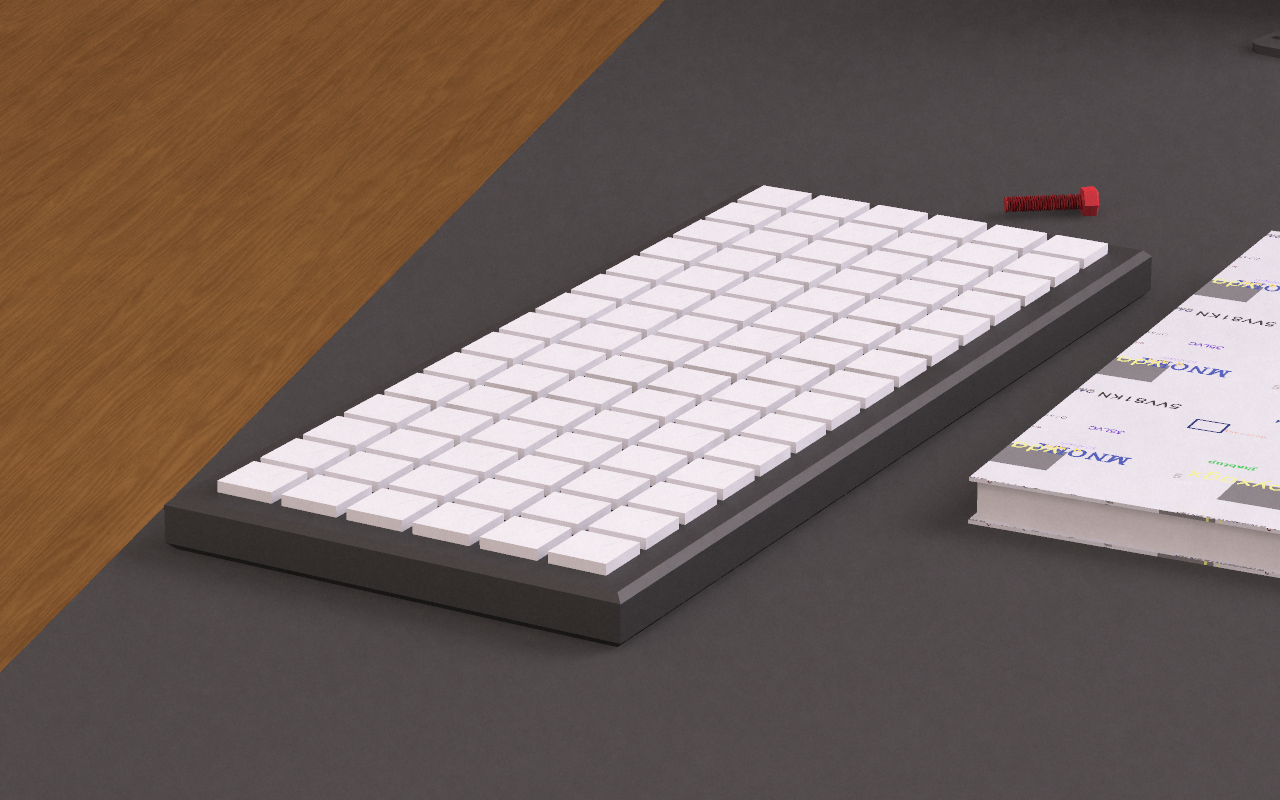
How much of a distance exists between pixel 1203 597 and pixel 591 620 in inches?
5.92

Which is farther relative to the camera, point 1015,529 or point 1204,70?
point 1204,70

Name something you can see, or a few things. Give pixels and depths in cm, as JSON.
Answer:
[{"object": "bolt", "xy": [1056, 202], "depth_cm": 145.0}]

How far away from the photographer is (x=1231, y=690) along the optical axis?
111.5 cm

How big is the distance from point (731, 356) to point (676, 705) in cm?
19.4

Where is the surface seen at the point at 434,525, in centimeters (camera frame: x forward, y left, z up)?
(116.6, 4.9, -3.0)

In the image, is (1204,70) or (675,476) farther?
(1204,70)

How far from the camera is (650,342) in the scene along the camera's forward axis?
1293mm

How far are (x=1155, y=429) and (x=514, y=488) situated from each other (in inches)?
6.76

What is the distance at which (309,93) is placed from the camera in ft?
13.718

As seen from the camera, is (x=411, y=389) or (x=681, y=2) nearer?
(x=411, y=389)

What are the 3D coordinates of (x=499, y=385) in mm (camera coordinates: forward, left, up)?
(1262, 37, 4)

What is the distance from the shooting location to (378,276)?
371.0 centimetres

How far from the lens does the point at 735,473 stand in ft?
3.936

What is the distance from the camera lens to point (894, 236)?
1383mm

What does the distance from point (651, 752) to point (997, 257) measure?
318 mm

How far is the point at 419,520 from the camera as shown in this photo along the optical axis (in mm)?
1170

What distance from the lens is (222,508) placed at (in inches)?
46.72
